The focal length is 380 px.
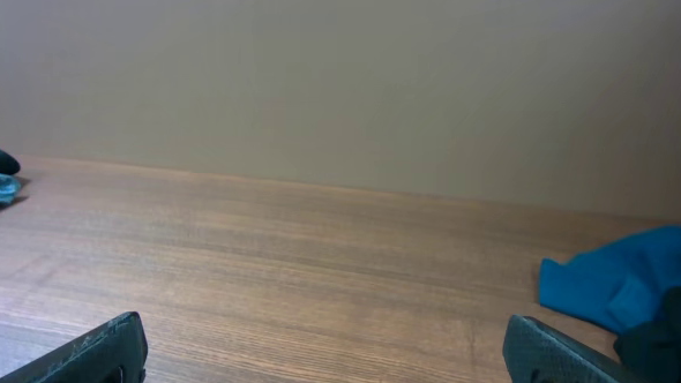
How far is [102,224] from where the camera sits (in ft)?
1.615

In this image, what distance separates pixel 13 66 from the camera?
2.105ft

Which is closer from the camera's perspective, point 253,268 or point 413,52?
point 253,268

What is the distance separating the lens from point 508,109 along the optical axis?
536mm

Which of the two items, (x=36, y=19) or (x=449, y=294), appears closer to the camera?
(x=449, y=294)

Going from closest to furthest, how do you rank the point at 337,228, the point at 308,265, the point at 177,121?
the point at 308,265
the point at 337,228
the point at 177,121

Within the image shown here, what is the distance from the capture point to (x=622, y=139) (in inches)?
20.75

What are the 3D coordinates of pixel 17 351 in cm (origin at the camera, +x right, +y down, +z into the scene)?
(-27.0, 13.4, 30.4)

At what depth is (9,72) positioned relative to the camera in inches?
25.50

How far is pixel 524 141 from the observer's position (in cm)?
55.2

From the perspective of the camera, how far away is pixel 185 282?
394 millimetres

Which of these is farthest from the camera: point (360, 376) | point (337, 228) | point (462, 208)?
point (462, 208)

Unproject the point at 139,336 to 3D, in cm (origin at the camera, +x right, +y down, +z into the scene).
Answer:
(-4.9, 3.6, 9.0)

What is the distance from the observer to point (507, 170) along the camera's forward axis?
575 millimetres

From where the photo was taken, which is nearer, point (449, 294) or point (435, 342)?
point (435, 342)

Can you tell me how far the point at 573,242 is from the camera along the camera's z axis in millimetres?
498

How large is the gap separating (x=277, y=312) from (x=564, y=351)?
0.317 meters

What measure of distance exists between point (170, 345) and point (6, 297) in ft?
0.627

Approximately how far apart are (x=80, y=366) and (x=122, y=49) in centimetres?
66.1

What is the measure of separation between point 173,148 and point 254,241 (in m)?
0.299

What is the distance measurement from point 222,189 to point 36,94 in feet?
1.305

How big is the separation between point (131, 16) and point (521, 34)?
0.568 m

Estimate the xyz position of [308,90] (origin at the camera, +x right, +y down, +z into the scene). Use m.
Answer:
(-0.049, -0.154, 0.573)
